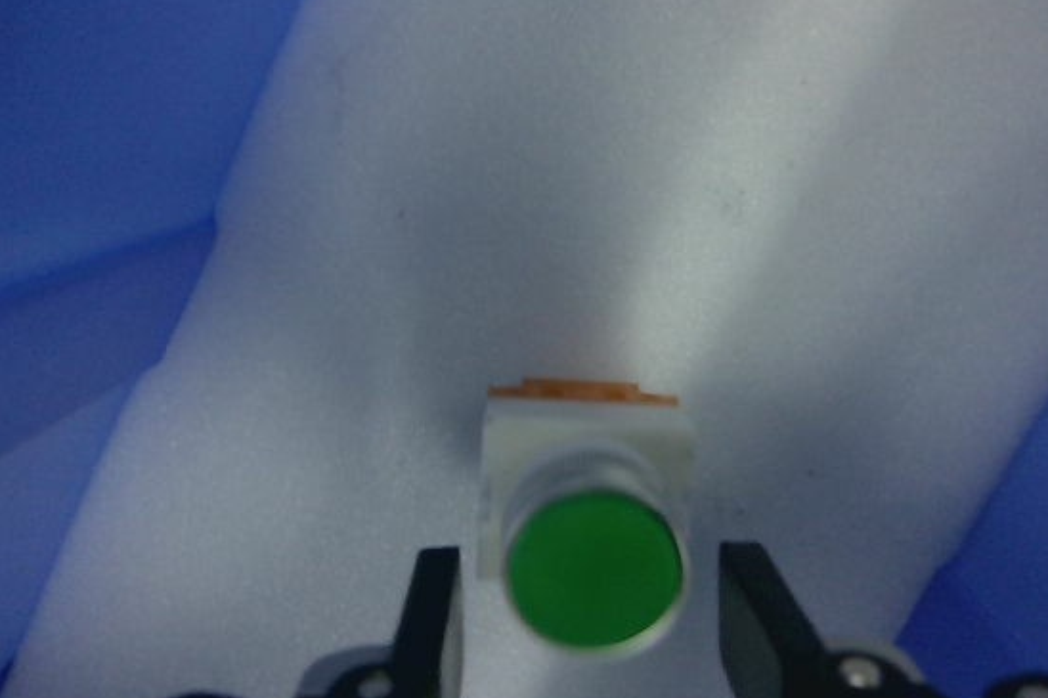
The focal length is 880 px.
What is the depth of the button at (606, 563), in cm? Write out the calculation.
Real size ~ 3.3 cm
Opposite edges: (510, 596), (675, 541)
Size in the image = sqrt((675 - 510)**2 + (596 - 541)**2) = 174 px
Distance from the camera = focal length * real size / size in the image = 880 * 3.3 / 174 = 16.7 cm
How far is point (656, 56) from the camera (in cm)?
20.8
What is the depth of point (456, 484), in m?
0.225
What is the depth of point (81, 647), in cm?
23.2
